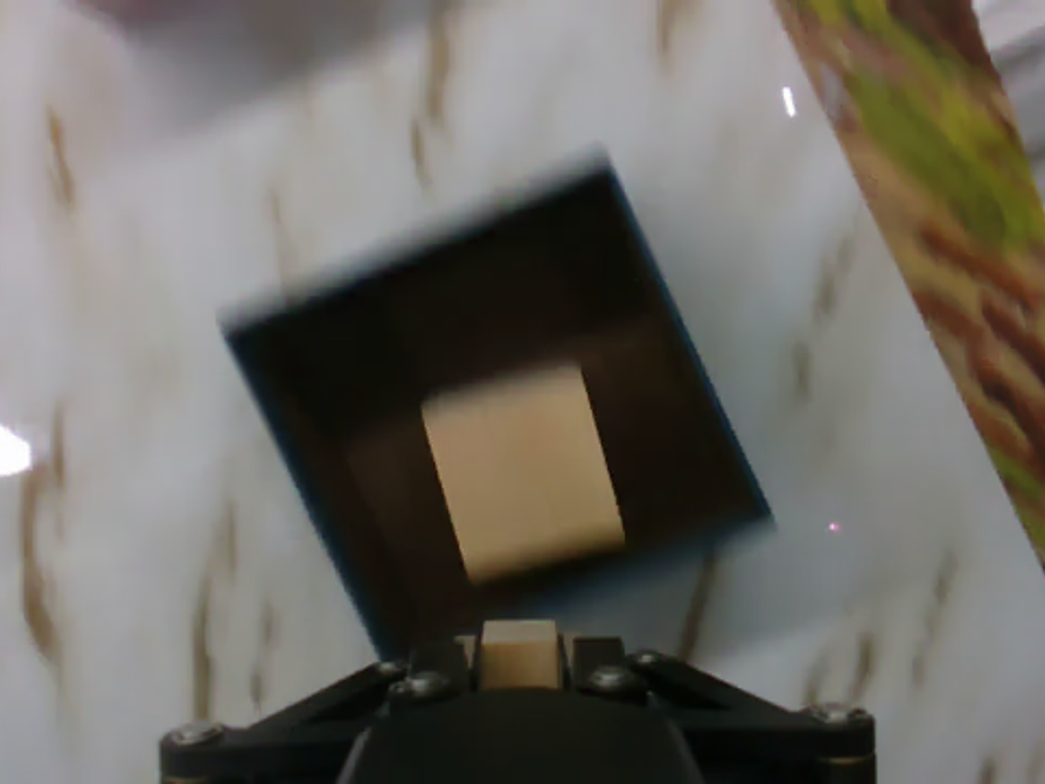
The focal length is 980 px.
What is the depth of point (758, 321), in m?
0.41
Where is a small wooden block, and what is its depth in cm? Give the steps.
Pixel: (512, 427)
Edges: (445, 493), (600, 452)
Span in pixels = √((600 − 445)² + (493 − 452)²) = 160 px
Actual span ≈ 5.6 cm
Distance = focal length × actual span ÷ span in pixels = 980 × 5.6 ÷ 160 = 34.3 cm
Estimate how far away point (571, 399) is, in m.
0.34
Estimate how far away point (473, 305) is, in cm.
40.5
